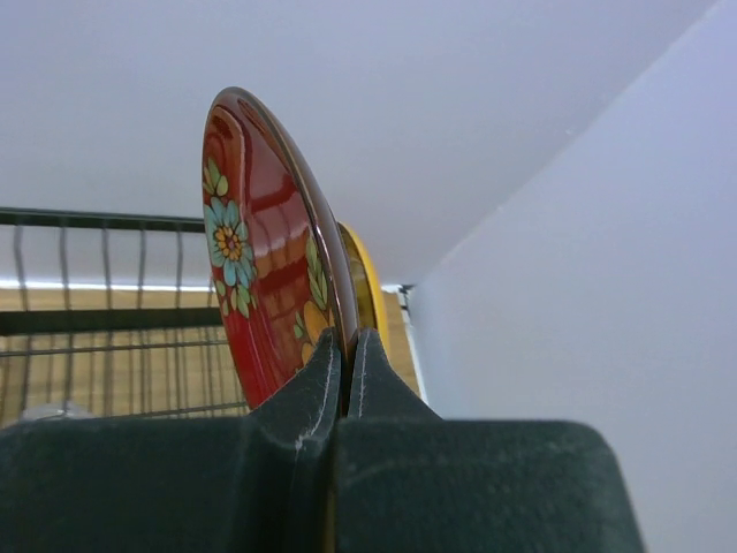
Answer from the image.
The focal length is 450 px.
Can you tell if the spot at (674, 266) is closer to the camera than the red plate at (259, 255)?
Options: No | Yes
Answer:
No
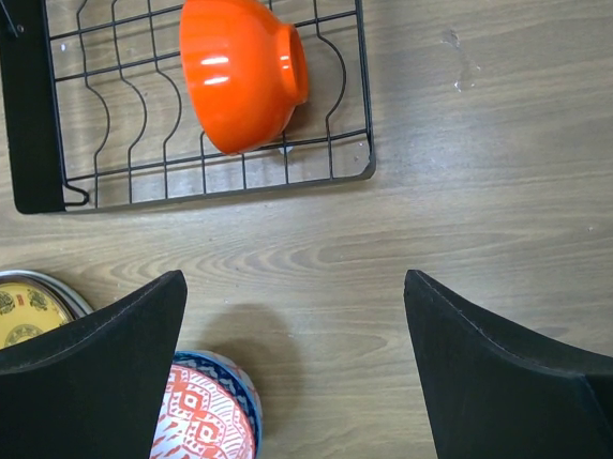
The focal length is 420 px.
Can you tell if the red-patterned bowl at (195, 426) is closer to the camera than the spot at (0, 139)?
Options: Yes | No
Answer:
Yes
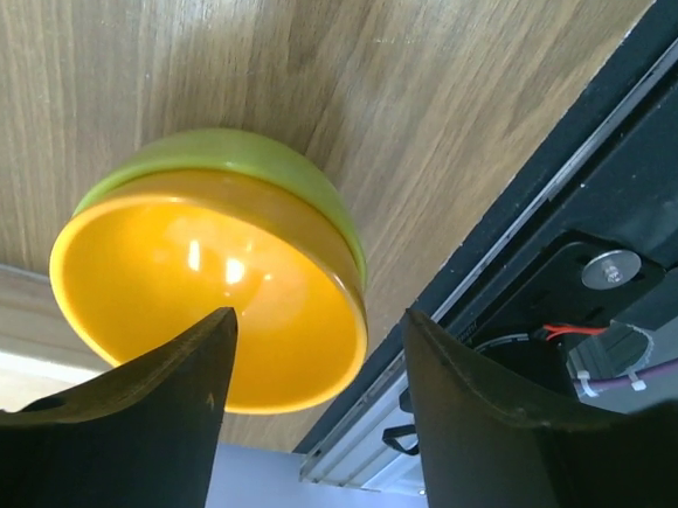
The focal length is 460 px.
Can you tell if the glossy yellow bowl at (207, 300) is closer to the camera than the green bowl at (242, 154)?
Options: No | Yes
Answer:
No
